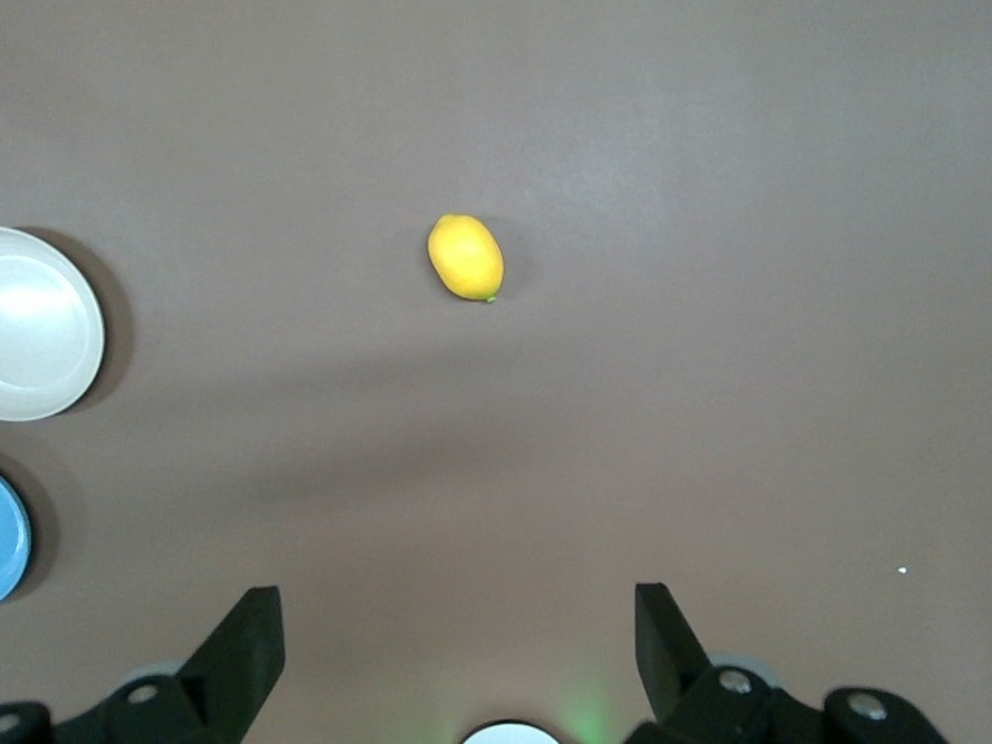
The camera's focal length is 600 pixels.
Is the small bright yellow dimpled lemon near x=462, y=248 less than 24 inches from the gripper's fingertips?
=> yes
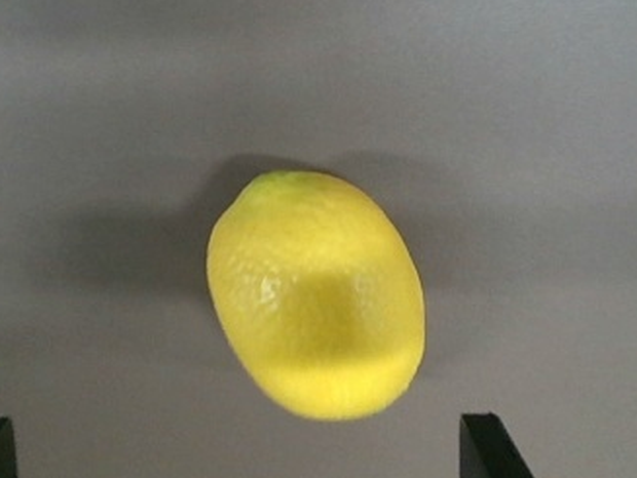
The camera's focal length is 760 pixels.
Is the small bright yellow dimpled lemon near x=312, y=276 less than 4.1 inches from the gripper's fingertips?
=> yes
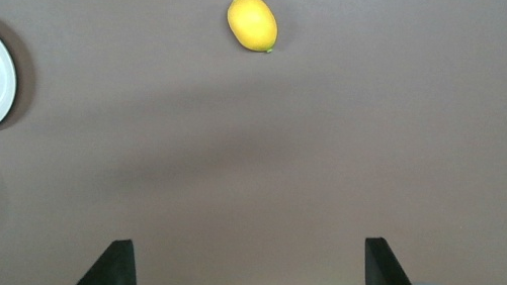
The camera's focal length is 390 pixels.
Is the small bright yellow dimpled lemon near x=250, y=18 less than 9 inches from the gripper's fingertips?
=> no
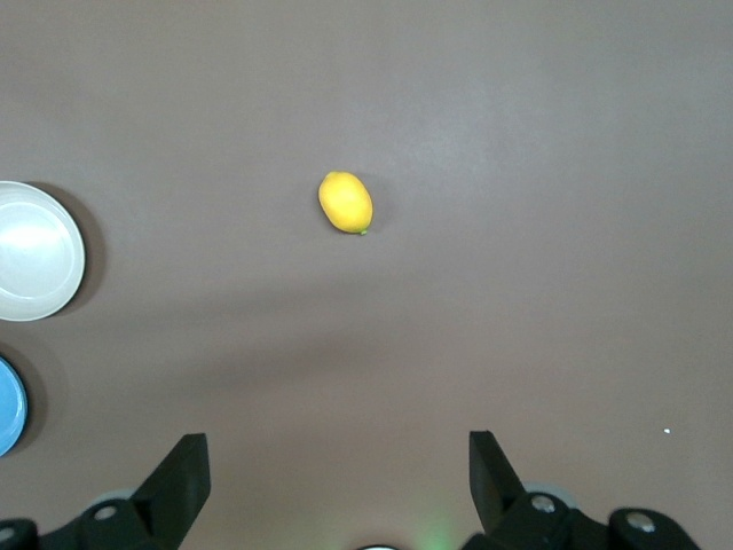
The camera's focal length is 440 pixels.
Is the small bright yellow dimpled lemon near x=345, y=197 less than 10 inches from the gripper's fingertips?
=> no
